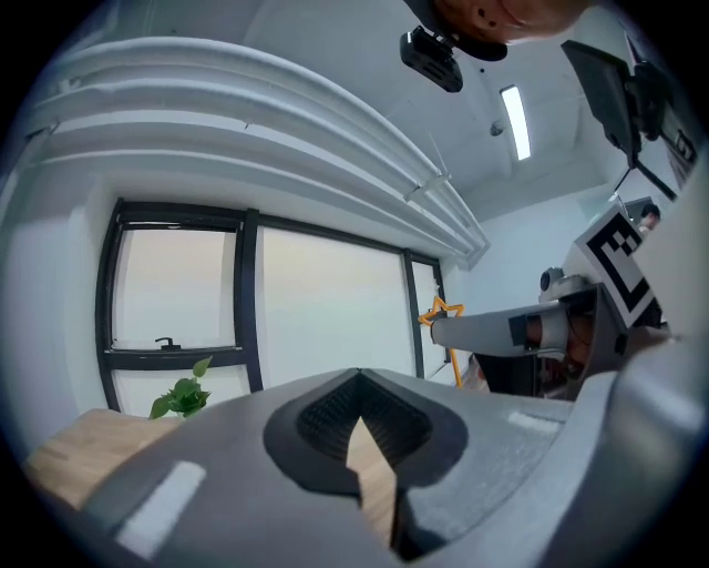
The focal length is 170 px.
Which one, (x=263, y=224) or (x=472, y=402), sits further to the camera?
(x=263, y=224)

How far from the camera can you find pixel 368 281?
4.950 ft

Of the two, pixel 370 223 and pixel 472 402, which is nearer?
pixel 472 402

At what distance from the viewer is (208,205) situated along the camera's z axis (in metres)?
0.752

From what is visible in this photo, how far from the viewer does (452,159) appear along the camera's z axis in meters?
2.005

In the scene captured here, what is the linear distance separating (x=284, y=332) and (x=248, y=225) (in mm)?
690

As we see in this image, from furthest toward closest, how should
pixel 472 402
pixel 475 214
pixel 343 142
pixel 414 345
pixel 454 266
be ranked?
1. pixel 475 214
2. pixel 454 266
3. pixel 414 345
4. pixel 343 142
5. pixel 472 402

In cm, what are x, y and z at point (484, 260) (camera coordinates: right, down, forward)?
(229.7, -44.9, 255.5)

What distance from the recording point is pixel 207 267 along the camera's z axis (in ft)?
2.476

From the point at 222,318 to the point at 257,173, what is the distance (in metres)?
0.813

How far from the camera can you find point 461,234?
2038 mm

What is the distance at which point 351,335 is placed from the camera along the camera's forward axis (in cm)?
129.1

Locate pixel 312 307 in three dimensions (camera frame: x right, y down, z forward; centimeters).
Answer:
(-30.1, 15.8, 113.7)

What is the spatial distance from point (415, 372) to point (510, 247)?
2.575 meters

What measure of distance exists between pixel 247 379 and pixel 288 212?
1.054 meters

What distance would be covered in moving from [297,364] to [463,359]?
7.274 ft

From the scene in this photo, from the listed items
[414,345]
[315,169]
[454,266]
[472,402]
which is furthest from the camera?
[454,266]

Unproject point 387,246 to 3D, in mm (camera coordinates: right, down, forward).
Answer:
(323, -402, 1710)

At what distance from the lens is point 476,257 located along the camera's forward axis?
2.662 m

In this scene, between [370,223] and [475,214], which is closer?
[370,223]

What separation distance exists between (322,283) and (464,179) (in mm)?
3141

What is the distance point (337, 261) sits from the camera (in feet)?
4.393

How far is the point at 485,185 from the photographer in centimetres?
243.7
